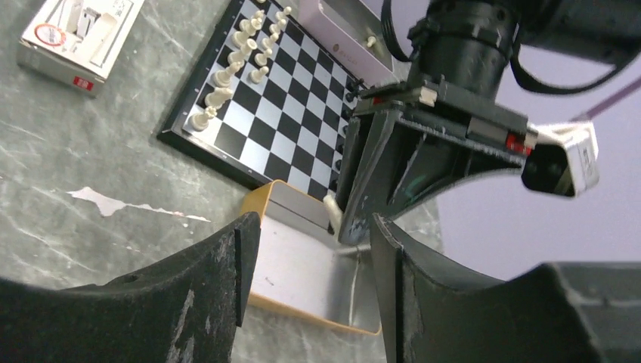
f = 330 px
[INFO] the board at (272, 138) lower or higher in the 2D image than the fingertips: higher
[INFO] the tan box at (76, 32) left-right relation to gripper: left
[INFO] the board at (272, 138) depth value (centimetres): 38.6
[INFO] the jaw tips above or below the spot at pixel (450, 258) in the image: above
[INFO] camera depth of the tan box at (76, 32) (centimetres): 25.0
